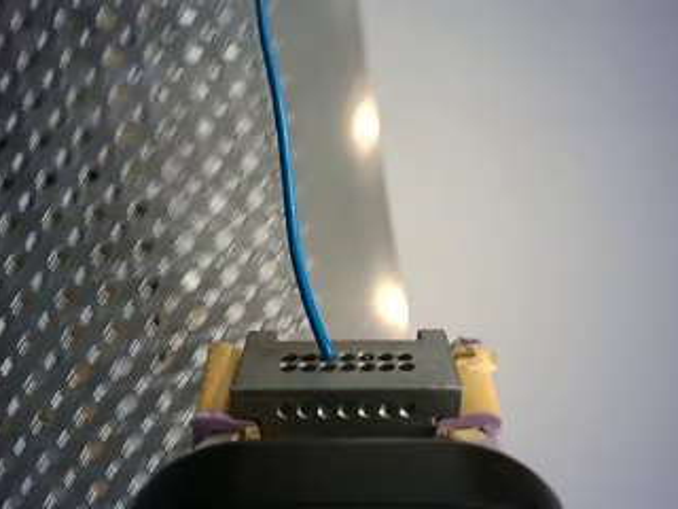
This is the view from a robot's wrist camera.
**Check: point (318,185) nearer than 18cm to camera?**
nope

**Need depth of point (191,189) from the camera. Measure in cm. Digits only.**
33.8

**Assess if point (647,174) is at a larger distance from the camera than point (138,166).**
yep

